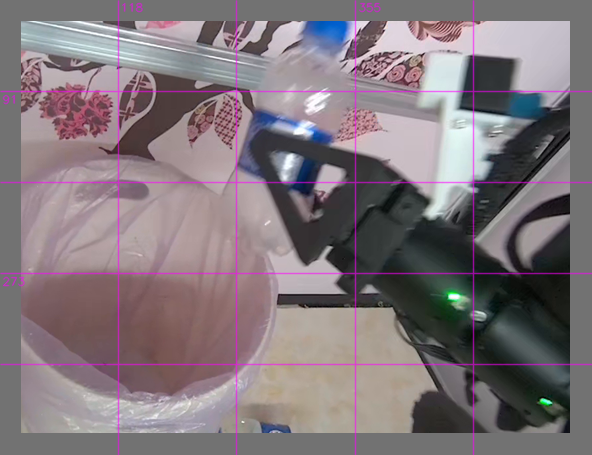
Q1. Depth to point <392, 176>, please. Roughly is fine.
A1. 25 cm

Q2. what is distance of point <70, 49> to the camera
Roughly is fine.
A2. 38 cm

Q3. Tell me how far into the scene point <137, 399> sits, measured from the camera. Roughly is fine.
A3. 32 cm

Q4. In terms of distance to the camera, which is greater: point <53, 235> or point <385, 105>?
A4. point <385, 105>

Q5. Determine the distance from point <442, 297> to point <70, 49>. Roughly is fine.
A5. 37 cm

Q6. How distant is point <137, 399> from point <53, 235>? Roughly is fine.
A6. 23 cm

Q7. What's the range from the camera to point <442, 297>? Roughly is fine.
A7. 27 cm

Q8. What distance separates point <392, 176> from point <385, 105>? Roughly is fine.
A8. 38 cm

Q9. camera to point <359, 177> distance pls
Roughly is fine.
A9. 24 cm

